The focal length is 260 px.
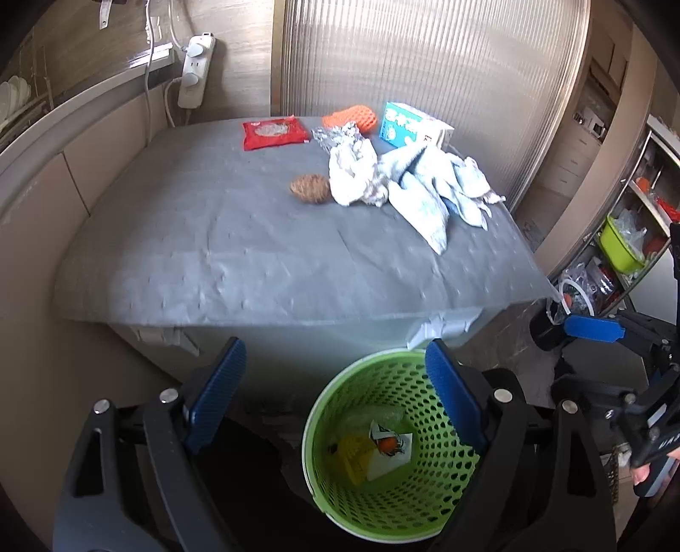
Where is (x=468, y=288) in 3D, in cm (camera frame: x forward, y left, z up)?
(20.5, -11.4, -0.9)

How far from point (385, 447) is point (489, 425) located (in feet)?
1.43

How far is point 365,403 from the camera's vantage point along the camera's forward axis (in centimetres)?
48.6

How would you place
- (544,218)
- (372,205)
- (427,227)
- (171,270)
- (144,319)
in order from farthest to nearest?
(544,218) > (372,205) > (427,227) > (171,270) > (144,319)

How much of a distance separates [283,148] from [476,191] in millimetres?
248

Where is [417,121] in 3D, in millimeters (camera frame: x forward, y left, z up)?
(303, -113, 216)

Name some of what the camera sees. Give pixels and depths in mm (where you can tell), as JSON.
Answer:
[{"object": "blue-and-white carton", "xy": [410, 125], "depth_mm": 315}, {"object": "limp pale-blue cloth", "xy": [425, 200], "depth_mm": 222}, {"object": "crumpled white tissue wad", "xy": [353, 174], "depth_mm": 223}, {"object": "flat red packet", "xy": [275, 132], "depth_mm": 337}, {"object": "white printed wrapper", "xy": [391, 452], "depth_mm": 407}, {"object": "basket", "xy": [323, 480]}]

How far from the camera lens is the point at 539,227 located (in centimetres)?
166.6

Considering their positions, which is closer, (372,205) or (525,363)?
(372,205)

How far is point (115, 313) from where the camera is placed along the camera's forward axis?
16.0 centimetres

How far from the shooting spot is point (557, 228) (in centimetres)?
104.2

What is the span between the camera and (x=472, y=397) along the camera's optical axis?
0.07 m

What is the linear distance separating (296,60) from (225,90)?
158 millimetres

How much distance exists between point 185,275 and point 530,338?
1.45 meters

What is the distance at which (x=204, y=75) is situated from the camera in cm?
35.2

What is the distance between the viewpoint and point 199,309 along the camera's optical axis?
0.567 feet

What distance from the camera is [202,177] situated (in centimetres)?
26.4

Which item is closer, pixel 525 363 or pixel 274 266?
pixel 274 266
